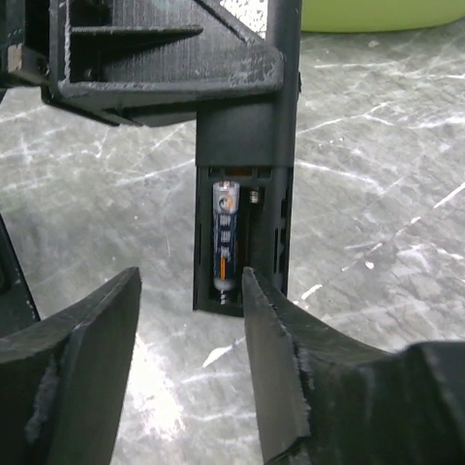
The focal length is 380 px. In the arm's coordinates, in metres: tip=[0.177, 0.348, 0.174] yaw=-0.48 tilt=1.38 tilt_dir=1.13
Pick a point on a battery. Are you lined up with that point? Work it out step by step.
Battery: at (226, 191)
Where the gripper would land if it went straight down: (194, 285)
Gap right in the picture ≈ 0.017 m
Gap up in the picture ≈ 0.027 m
Picture right, in the arm's axes = (cos(yaw), sin(yaw)) = (cos(-0.48), sin(-0.48)) = (0.887, -0.462)
Picture up, in the arm's axes = (-sin(yaw), cos(yaw)) = (0.462, 0.887)
Move = gap right · picture right + gap up · picture up = 0.017 · (0.887, -0.462) + 0.027 · (0.462, 0.887) = (0.028, 0.016) m
Target = tip + move = (0.177, 0.348) + (0.028, 0.016) = (0.205, 0.364) m
Length of the move = √(0.028² + 0.016²) = 0.032 m
Lined up (within 0.02 m)? 0.032 ≥ 0.02, so no
